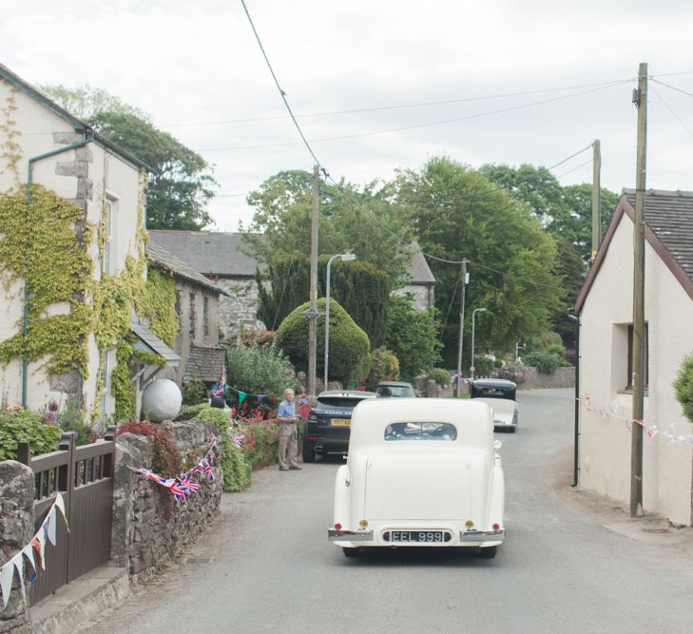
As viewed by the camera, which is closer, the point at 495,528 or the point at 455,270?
the point at 495,528

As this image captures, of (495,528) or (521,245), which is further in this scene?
(521,245)

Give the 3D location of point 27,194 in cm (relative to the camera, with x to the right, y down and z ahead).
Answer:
(-621, -238, 1883)

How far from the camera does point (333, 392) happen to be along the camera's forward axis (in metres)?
23.8

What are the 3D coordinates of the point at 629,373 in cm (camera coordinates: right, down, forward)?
(571, 113, 1953)

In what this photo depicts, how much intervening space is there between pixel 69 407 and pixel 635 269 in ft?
32.6

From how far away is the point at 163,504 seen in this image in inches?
418

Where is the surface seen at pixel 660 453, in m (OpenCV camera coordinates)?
(5.39, 2.35, 16.64)

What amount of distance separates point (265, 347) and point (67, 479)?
81.5 feet

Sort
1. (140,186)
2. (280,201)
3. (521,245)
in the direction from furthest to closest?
(521,245) > (280,201) > (140,186)

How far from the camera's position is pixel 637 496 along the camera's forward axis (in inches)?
639

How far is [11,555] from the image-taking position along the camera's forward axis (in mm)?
6180

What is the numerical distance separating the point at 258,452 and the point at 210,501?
27.7 feet

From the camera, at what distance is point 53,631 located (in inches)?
272

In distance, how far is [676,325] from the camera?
52.9 ft

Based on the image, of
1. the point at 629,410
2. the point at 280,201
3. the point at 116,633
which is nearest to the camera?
the point at 116,633

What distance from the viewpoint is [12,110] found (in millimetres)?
19047

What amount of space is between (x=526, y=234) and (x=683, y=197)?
162ft

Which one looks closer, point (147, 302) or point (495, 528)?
point (495, 528)

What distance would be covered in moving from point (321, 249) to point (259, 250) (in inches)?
161

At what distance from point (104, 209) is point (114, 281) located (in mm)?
1519

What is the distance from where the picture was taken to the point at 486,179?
68.8 m

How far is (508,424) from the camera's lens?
37.2 m
